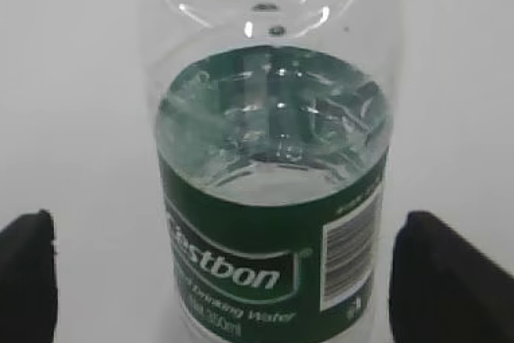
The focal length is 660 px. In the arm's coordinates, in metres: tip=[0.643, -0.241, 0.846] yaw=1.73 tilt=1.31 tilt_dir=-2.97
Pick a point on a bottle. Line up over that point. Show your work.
Bottle: pixel (269, 203)
Spot straight below the gripper: below the picture
Error right in the picture ~ 0.011 m
Error up in the picture ~ 0.017 m
Picture right, in the arm's axes = (cos(yaw), sin(yaw)) = (cos(1.73), sin(1.73)) = (-0.159, 0.987)
Picture up, in the arm's axes = (-sin(yaw), cos(yaw)) = (-0.987, -0.159)
Move = error right * picture right + error up * picture up = 0.011 * (-0.159, 0.987) + 0.017 * (-0.987, -0.159) = (-0.019, 0.008) m
Goal = tip + move = (0.643, -0.241) + (-0.019, 0.008) = (0.624, -0.233) m
Length of the move = sqrt((-0.019)**2 + 0.008**2) = 0.021 m
Lined up before the move (within 0.02 m)? 0.021 >= 0.02, so no
